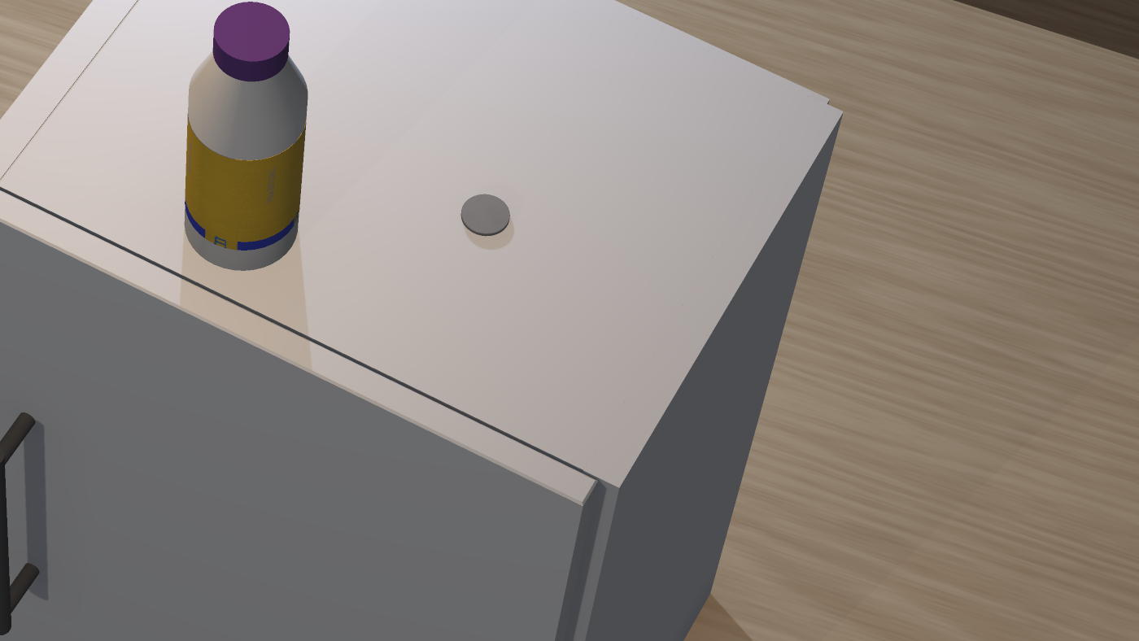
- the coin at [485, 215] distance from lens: 1.6 m
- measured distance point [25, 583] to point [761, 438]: 0.5 m
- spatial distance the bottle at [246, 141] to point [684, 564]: 0.4 m
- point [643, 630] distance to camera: 1.8 m
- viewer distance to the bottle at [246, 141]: 1.5 m
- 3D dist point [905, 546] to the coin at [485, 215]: 0.5 m
